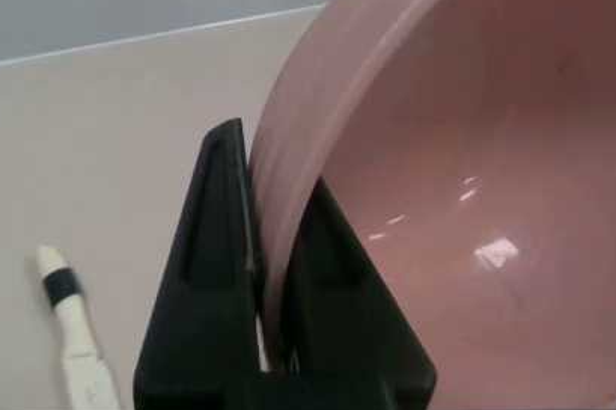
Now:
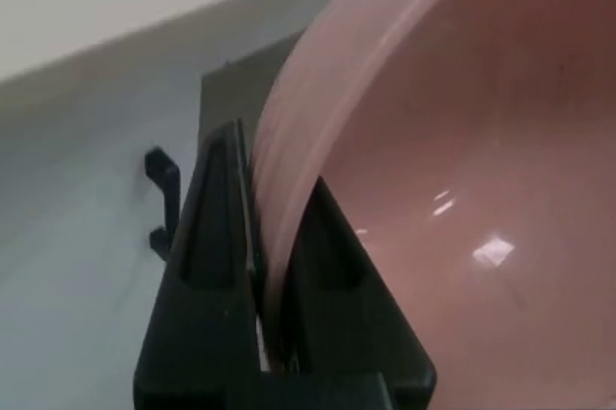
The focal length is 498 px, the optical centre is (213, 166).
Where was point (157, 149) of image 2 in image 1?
out of view
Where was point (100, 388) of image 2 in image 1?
out of view
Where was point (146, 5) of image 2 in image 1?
out of view
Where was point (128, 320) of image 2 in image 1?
out of view
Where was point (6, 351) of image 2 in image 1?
out of view
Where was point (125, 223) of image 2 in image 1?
out of view
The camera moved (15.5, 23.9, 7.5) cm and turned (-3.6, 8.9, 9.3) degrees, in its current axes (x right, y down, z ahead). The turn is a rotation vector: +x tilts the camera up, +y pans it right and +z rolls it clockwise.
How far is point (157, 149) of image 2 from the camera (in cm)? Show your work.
Same point in image 1: out of view, so can't triangulate
Estimated depth ≈ 32.9 cm
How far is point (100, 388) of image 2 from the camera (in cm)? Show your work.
Same point in image 1: out of view, so can't triangulate
Estimated depth ≈ 51.3 cm
